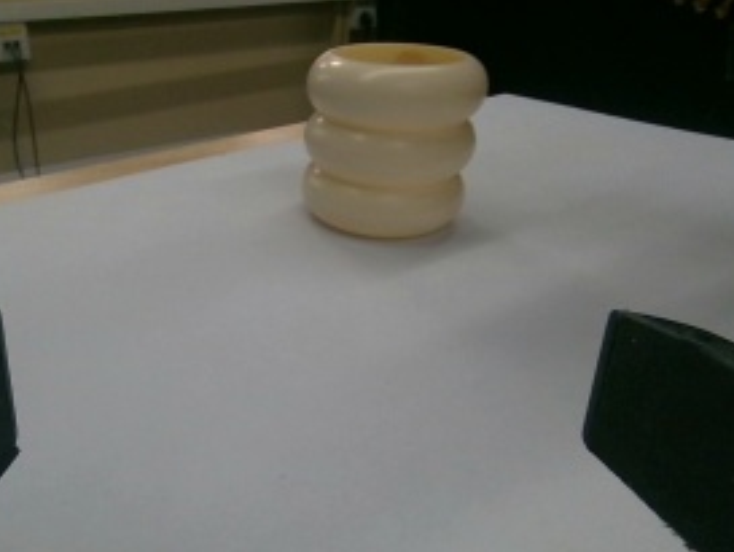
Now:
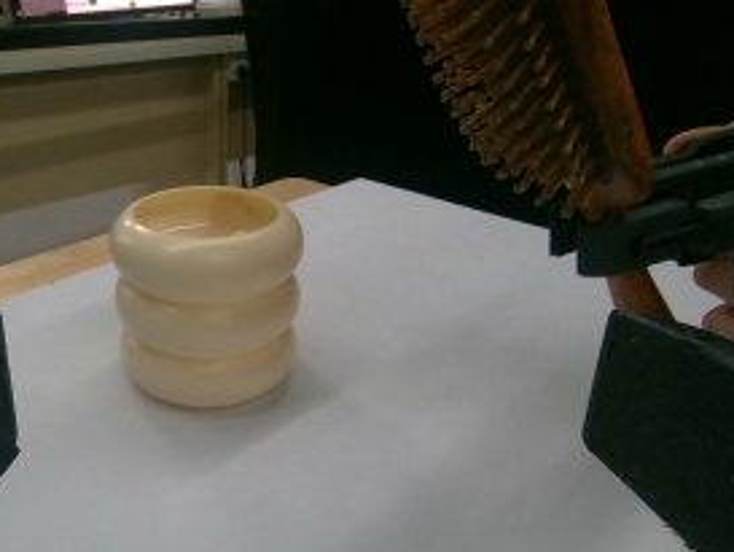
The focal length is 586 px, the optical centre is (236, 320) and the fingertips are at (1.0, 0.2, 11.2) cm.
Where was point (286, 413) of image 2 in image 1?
[455, 247]
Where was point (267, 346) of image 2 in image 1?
[440, 183]
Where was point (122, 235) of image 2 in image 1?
[318, 74]
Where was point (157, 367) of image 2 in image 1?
[337, 195]
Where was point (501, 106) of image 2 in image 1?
out of view
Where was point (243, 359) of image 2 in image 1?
[417, 191]
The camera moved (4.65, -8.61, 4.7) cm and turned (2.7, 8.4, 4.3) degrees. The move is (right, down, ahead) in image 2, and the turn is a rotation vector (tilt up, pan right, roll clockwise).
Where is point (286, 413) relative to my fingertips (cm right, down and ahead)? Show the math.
Same point in image 1: (455, 247)
Lens distortion: small
Without the rotation = (455, 247) rotated by (-2.7, -8.4, -4.3) degrees = (356, 265)
Shift in y = 265 − 413 = -148 px
Pixels from centre = 265 − 320 = -55 px
Depth = (focal length × move down − pixels from centre × move ahead) ÷ shift = (586 × (-8.61) − (-55) × 4.7) ÷ (-148) = (-5045.46 − (-258.5)) ÷ (-148) = -4786.96 ÷ (-148) = 32.3 cm
Right of the camera = (x − centre x) × depth ÷ focal length = (286 − 236) × 32.3 ÷ 586 = 2.8 cm
Down from the camera = (y − centre y) × depth ÷ focal length = (413 − 320) × 32.3 ÷ 586 = 5.1 cm
From the fingertips = (right, down, depth) − fingertips = (2.8, 5.1, 32.3) − (1.0, 0.2, 11.2) = (1.8, 4.9, 21.1) cm
Between the fingers? no
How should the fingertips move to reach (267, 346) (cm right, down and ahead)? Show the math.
Same point in image 1: (440, 183)
Lens distortion: small
Without the rotation = (440, 183) rotated by (-2.7, -8.4, -4.3) degrees = (337, 205)
Shift in y = 205 − 346 = -141 px
Pixels from centre = 205 − 320 = -115 px
Depth = (focal length × move down − pixels from centre × move ahead) ÷ shift = (586 × (-8.61) − (-115) × 4.7) ÷ (-141) = (-5045.46 − (-540.5)) ÷ (-141) = -4504.96 ÷ (-141) = 32.0 cm
Right of the camera = (x − centre x) × depth ÷ focal length = (267 − 236) × 32.0 ÷ 586 = 1.7 cm
Down from the camera = (y − centre y) × depth ÷ focal length = (346 − 320) × 32.0 ÷ 586 = 1.4 cm
From the fingertips = (right, down, depth) − fingertips = (1.7, 1.4, 32.0) − (1.0, 0.2, 11.2) = (0.7, 1.2, 20.8) cm
Between the fingers? no
